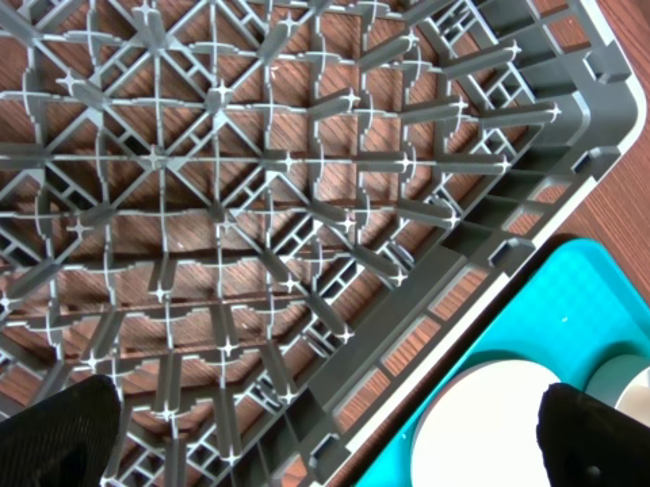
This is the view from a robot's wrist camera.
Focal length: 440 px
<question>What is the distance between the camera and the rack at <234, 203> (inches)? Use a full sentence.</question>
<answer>In this image, the depth of the rack at <234, 203> is roughly 13.1 in.</answer>
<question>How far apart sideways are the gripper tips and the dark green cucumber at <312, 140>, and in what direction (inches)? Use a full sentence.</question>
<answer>I can't tell, because I don't see any dark green cucumber.</answer>
